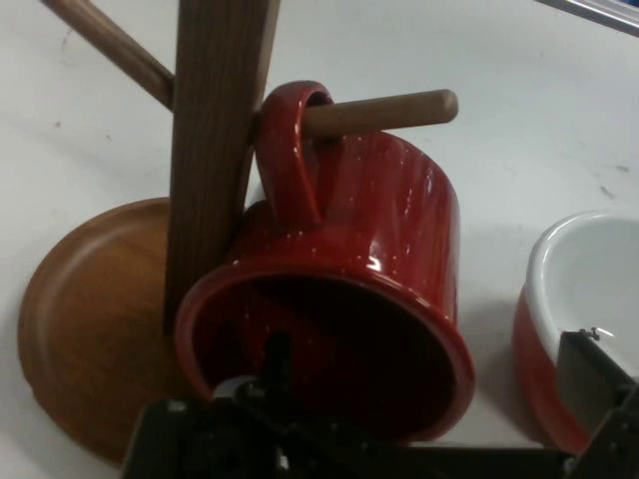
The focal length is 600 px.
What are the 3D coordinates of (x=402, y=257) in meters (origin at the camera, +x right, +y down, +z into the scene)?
(0.027, 0.006, 0.195)

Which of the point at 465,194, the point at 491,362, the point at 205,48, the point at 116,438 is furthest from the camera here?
the point at 465,194

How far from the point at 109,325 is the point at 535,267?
0.208 m

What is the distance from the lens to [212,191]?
211mm

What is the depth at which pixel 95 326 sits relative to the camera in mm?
291

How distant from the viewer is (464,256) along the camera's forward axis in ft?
1.283

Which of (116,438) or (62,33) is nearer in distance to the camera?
(116,438)

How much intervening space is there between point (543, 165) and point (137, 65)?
36.8cm

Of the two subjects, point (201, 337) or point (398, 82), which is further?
point (398, 82)

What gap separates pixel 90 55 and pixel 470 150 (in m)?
0.291

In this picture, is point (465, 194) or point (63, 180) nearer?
point (63, 180)

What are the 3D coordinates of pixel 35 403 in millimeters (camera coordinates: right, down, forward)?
(-126, 73, 270)

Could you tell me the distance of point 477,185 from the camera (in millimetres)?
442

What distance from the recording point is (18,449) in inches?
10.08

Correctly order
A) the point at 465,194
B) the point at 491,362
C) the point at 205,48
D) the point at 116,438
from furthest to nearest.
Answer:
the point at 465,194 > the point at 491,362 > the point at 116,438 > the point at 205,48

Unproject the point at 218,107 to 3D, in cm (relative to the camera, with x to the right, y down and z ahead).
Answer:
(-3.1, -4.0, 18.5)

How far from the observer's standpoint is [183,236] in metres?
0.231

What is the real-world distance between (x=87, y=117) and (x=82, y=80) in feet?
0.131

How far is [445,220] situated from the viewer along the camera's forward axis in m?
0.231

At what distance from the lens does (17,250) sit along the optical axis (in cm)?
31.9

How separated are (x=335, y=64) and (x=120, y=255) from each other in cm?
26.9

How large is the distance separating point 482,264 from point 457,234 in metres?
0.156

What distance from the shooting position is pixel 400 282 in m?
0.186
